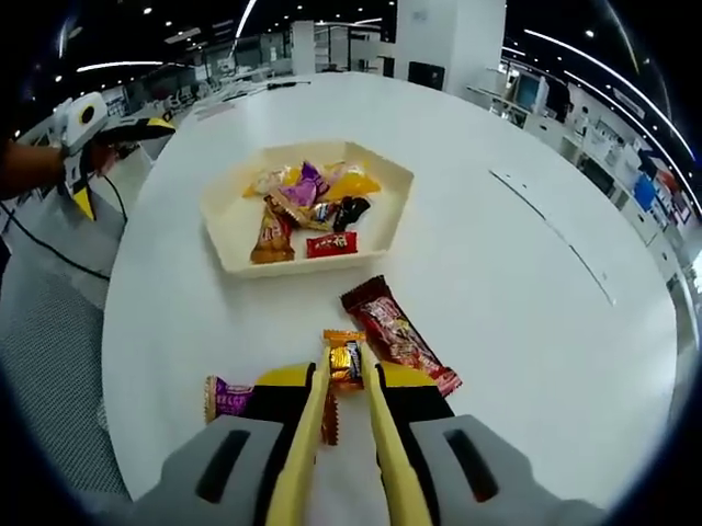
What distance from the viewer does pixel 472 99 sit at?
6.609 feet

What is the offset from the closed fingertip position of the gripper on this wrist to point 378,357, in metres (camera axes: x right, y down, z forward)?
(0.009, 0.006, 0.013)

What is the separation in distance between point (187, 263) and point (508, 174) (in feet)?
1.592

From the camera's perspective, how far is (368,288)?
161 mm

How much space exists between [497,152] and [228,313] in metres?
0.539

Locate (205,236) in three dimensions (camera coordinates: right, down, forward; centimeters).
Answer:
(-15.4, -3.0, 21.6)

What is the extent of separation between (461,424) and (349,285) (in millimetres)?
137

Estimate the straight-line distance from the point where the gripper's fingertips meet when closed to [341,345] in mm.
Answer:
19

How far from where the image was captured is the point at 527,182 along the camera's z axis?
0.306m

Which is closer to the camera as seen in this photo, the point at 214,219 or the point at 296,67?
the point at 214,219

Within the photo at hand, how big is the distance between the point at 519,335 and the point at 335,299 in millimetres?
158

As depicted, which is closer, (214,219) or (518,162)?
(214,219)

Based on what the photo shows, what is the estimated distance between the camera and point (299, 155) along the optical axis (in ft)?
0.901

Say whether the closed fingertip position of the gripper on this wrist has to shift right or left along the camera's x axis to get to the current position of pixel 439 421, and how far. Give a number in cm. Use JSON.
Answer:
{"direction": "right", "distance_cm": 1.7}

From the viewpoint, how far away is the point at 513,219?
238 mm

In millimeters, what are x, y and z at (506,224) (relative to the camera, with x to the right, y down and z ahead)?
(192, -49, 232)

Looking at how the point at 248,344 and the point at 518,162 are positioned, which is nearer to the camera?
the point at 248,344

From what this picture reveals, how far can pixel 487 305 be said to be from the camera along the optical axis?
0.548 ft

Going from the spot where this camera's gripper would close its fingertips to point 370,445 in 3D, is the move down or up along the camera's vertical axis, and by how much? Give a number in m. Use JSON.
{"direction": "down", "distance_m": 0.055}

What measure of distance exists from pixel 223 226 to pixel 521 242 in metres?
0.328

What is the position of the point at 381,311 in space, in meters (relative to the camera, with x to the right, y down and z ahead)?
(0.022, 0.032, 0.152)

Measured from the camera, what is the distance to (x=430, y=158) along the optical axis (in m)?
0.322

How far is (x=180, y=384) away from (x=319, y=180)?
8.70 inches

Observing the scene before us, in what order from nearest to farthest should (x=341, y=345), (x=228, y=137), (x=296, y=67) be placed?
(x=341, y=345) → (x=228, y=137) → (x=296, y=67)

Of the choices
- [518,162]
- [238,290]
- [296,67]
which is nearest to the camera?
[238,290]

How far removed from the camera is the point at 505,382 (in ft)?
0.413

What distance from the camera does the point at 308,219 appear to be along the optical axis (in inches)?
7.99
